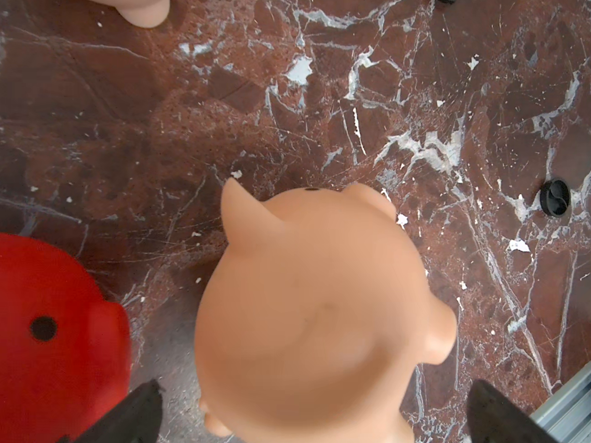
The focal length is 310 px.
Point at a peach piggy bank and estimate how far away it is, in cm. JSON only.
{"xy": [321, 321], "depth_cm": 10.6}
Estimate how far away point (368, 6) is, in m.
0.223
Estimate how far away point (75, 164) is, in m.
0.162
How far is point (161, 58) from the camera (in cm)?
17.5
